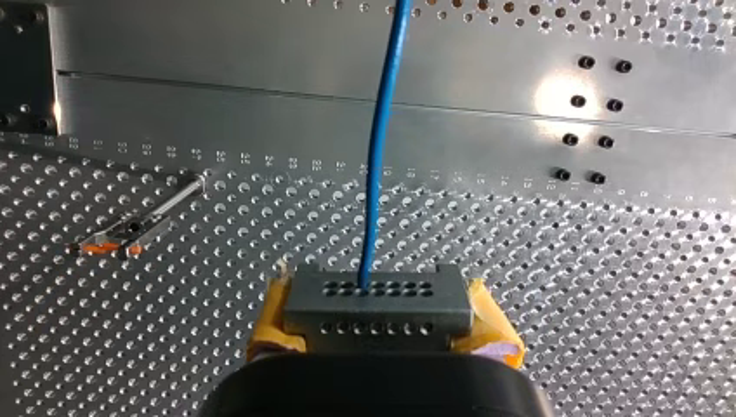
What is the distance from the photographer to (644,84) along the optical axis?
0.42 metres

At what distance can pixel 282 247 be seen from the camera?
46.0 centimetres

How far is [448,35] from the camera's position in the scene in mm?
408

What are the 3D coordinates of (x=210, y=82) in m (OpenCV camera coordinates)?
(-0.127, -0.112, 0.417)

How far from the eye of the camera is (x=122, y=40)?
407mm

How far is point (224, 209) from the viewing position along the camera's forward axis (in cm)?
45.1

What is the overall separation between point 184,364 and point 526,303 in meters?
0.32

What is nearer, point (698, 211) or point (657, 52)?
point (657, 52)

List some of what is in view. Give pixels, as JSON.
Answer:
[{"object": "connector", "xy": [377, 304]}]

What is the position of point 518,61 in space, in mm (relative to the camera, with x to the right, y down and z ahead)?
(117, -127, 414)

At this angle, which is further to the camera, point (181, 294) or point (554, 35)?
point (181, 294)

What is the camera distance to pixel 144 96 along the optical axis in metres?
0.42

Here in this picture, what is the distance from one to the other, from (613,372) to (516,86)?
0.29 meters

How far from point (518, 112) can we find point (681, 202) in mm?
165

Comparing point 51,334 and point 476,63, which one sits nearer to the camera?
point 476,63

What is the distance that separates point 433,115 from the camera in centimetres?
42.6

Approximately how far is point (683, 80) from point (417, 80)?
212mm

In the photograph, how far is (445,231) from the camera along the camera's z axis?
0.46m
